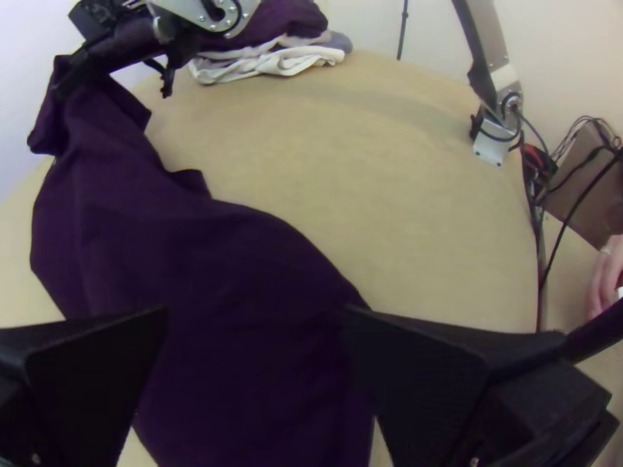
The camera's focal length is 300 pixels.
1. Estimate the camera's range to pixel column 333, row 379.
A: 14 in
B: 24 in
C: 42 in
D: 8 in
D: 8 in
2. Estimate the camera's range to pixel column 229, row 158.
A: 14 in
B: 9 in
C: 32 in
D: 21 in
A: 14 in
3. Estimate the camera's range to pixel column 66, row 142.
A: 20 in
B: 9 in
C: 4 in
B: 9 in
